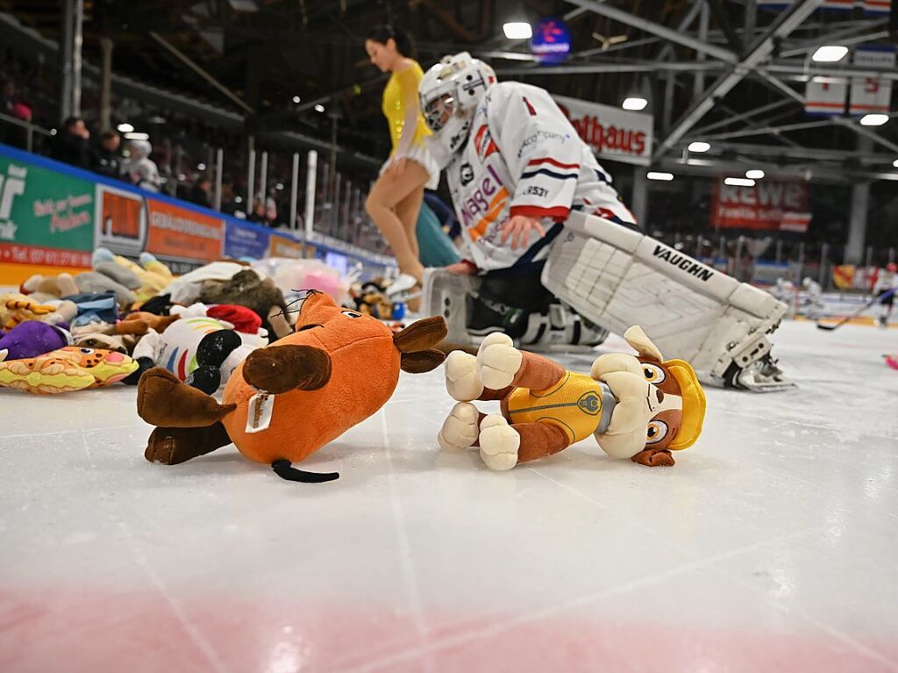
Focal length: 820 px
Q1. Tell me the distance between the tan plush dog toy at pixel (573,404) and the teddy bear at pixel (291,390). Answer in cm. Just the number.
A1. 33

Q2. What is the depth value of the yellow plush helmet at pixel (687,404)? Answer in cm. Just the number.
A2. 100

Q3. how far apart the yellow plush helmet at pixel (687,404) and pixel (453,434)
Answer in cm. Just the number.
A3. 29

